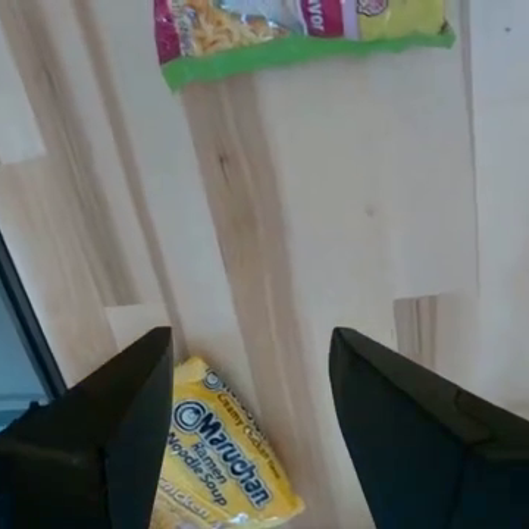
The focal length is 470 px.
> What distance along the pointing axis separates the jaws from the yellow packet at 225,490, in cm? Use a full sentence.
The along-axis distance from the fingertips to the yellow packet at 225,490 works out to 14 centimeters.
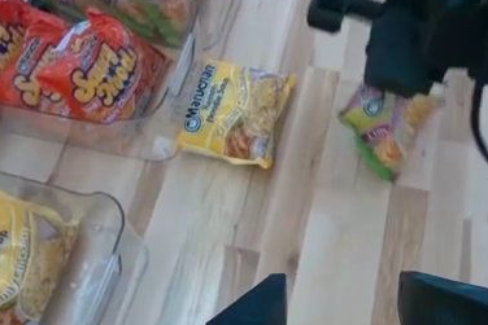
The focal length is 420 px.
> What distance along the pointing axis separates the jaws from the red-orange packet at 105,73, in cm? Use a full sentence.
The along-axis distance from the fingertips to the red-orange packet at 105,73 works out to 37 centimeters.
